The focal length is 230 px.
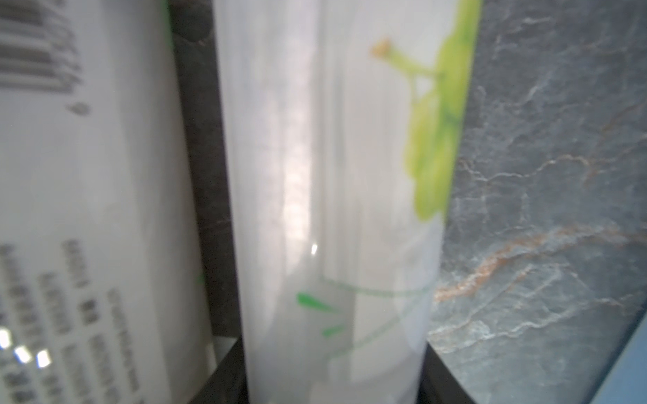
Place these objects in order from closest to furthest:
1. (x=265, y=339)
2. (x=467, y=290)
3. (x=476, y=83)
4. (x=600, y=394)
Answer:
(x=265, y=339) → (x=476, y=83) → (x=467, y=290) → (x=600, y=394)

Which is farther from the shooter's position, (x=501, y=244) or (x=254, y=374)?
(x=501, y=244)

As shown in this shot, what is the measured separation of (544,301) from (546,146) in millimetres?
64

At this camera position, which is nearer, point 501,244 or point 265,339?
point 265,339

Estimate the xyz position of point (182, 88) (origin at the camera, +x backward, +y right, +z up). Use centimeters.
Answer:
(-7.2, -4.4, 3.3)

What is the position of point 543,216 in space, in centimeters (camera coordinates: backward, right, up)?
(-9.0, 8.4, -0.5)

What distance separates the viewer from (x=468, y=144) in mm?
81

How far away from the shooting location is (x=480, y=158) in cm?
8.2

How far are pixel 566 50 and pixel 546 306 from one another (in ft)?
0.308

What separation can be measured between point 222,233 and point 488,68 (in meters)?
0.103

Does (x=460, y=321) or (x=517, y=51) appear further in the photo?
(x=460, y=321)

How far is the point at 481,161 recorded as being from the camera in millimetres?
82

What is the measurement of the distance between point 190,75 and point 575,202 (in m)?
0.142

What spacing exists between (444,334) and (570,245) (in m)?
0.060

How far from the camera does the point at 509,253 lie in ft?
0.308

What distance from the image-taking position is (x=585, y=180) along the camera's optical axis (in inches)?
3.40

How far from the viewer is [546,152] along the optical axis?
8.3cm

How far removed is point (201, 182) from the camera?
0.080 meters

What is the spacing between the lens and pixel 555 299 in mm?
102

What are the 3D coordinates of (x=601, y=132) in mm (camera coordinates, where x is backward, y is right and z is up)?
(-81, 97, 23)

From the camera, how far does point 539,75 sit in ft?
0.246

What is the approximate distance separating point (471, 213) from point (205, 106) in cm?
9.9

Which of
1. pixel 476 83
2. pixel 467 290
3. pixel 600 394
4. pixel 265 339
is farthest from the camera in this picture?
pixel 600 394
